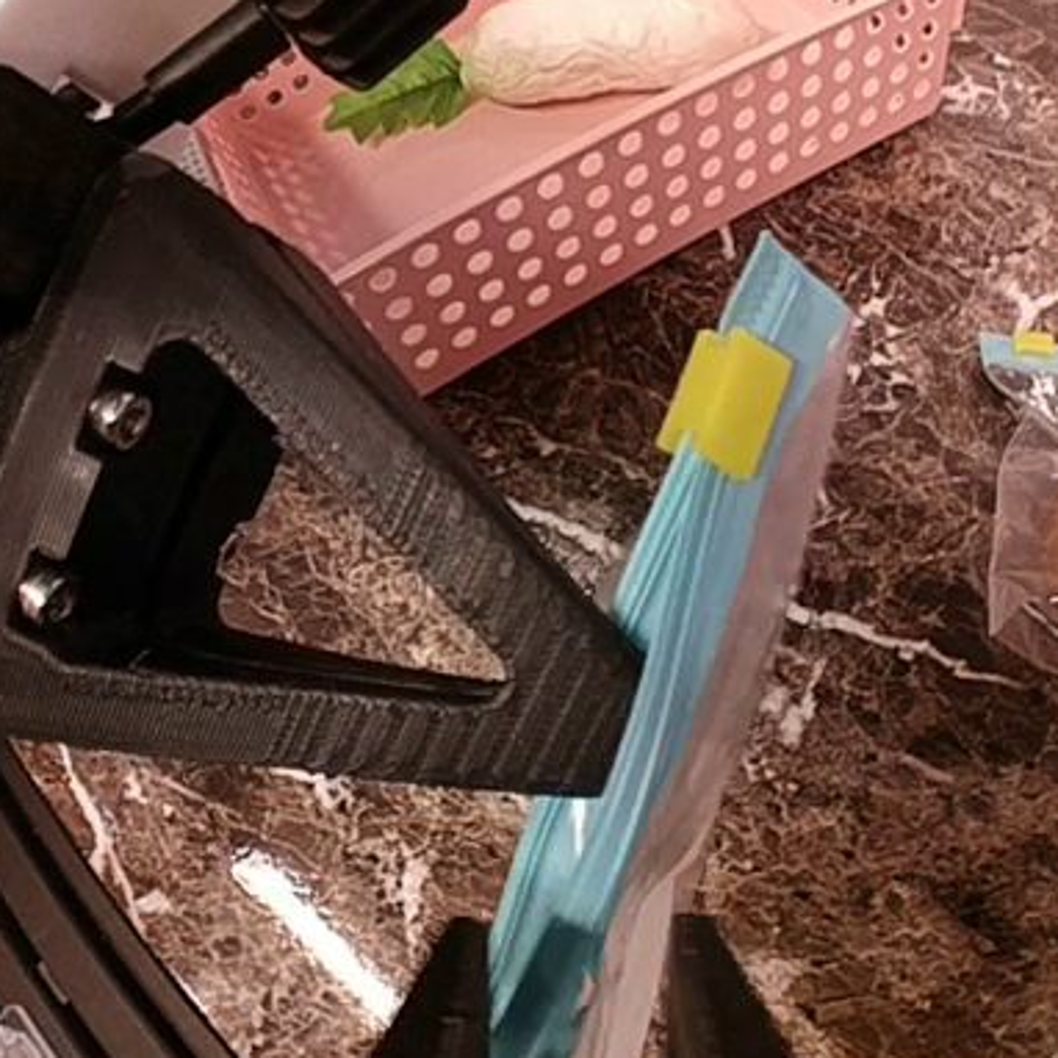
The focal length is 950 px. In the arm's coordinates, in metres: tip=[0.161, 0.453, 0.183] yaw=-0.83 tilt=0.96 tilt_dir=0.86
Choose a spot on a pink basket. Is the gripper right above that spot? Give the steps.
Pink basket: pixel (472, 231)
Spot straight below the gripper: (586, 956)
Error right in the image ~ -0.050 m
Error up in the image ~ 0.203 m
Image right, in the arm's axes = (cos(yaw), sin(yaw)) = (cos(-0.83), sin(-0.83)) = (0.675, -0.738)
Image up, in the arm's axes = (-sin(yaw), cos(yaw)) = (0.738, 0.675)
Move = error right * image right + error up * image up = -0.050 * (0.675, -0.738) + 0.203 * (0.738, 0.675) = (0.116, 0.174) m
New position = tip + move = (0.161, 0.453) + (0.116, 0.174) = (0.277, 0.627) m
Length of the move = sqrt(0.116**2 + 0.174**2) = 0.209 m
Lined up (within 0.02 m)? 0.209 >= 0.02, so no
